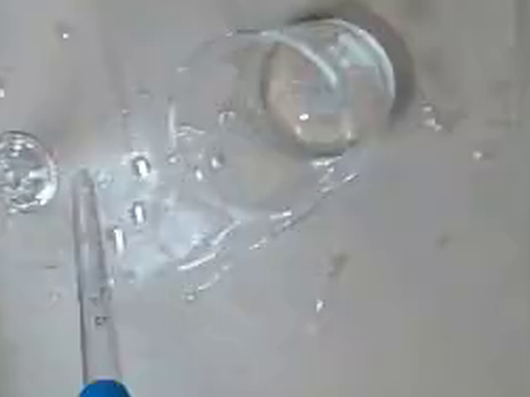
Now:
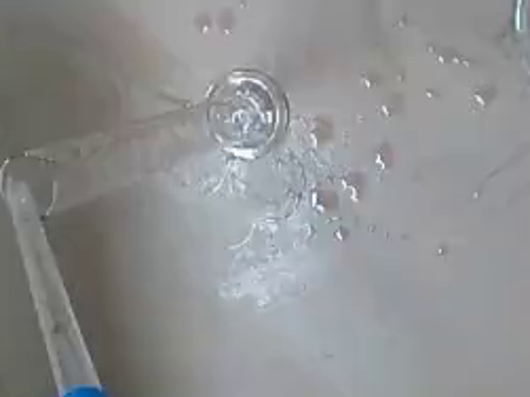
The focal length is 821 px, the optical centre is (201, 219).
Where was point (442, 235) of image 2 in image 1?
[191, 284]
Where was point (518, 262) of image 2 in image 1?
[254, 310]
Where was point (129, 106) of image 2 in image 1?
out of view
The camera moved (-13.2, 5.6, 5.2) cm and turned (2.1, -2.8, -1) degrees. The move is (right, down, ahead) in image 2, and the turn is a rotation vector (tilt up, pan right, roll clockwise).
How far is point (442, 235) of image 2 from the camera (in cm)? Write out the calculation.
Match in image 1: (191, 284)
Lens distortion: small
Corrected for the turn = (191, 284) rotated by (-2.1, 2.8, 1) degrees = (230, 315)
Disparity in x = 230 - 442 = -212 px
Pixels from centre = 230 - 201 = 29 px
Depth = (focal length * move right - pixels from centre * move ahead) / disparity = (821 * (-13.2) - 29 * 5.2) / (-212) = (-10837.2 - 150.8) / (-212) = -10988 / (-212) = 51.8 cm
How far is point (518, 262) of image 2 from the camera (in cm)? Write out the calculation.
Match in image 1: (254, 310)
Lens distortion: small
Corrected for the turn = (254, 310) rotated by (-2.1, 2.8, 1) degrees = (293, 342)
Disparity in x = 293 - 518 = -225 px
Pixels from centre = 293 - 201 = 92 px
Depth = (focal length * move right - pixels from centre * move ahead) / disparity = (821 * (-13.2) - 92 * 5.2) / (-225) = (-10837.2 - 478.4) / (-225) = -11315.6 / (-225) = 50.3 cm
